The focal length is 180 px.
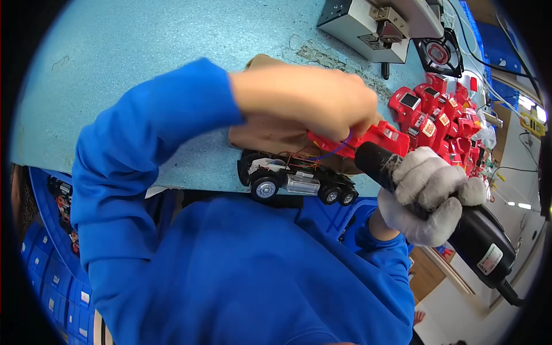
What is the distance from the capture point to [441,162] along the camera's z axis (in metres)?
0.097

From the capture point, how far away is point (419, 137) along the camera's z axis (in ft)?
0.957

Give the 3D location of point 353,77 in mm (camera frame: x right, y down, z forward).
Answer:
(63, -87, 131)

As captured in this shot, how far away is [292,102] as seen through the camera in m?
0.100

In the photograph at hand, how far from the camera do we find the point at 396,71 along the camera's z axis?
0.270 m

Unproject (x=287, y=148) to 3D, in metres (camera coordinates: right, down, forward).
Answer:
(0.008, -0.038, 0.246)

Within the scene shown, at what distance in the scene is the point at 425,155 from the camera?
0.358 feet

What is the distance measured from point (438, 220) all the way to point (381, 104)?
291 mm

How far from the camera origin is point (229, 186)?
27.4cm

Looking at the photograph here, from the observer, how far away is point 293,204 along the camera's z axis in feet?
1.170

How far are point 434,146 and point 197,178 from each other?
0.532 metres

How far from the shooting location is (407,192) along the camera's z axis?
0.111m

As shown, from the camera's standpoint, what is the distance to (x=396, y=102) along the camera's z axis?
0.285 meters

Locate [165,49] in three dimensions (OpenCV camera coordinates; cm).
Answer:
(-15.3, -16.5, 14.9)
